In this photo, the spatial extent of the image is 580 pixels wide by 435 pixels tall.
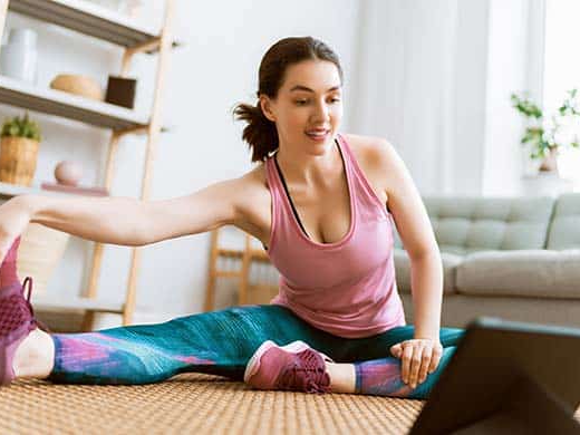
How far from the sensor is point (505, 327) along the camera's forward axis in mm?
578

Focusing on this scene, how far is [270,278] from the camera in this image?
3.52 meters

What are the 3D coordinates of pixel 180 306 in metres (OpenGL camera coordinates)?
(-0.52, -0.42, -3.23)

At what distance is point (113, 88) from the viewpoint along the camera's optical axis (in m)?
2.77

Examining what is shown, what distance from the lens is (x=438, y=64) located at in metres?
3.88

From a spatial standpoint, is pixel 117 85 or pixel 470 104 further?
pixel 470 104

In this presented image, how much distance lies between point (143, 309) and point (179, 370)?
6.32 feet

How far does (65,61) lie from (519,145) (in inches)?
92.7

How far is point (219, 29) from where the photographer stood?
11.4ft

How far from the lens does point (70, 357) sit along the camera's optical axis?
106 centimetres

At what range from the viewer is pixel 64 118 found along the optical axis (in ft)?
9.33

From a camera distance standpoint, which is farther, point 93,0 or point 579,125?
point 579,125

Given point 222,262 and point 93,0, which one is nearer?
point 93,0

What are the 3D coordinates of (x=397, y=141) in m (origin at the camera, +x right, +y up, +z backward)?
(0.63, 0.45, -3.97)

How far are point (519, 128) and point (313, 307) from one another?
8.89 feet

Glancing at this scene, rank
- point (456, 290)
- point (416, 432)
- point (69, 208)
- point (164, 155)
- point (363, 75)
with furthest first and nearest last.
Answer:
point (363, 75) > point (164, 155) > point (456, 290) > point (69, 208) > point (416, 432)

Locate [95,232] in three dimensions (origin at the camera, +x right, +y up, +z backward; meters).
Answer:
(-0.31, -0.02, -1.09)

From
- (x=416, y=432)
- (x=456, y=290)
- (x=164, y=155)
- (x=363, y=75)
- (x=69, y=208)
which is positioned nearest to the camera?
(x=416, y=432)

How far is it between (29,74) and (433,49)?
2.30 metres

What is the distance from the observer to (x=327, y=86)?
4.02ft

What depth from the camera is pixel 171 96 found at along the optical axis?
327 cm

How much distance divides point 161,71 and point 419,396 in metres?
1.96

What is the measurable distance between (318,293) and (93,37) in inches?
80.4
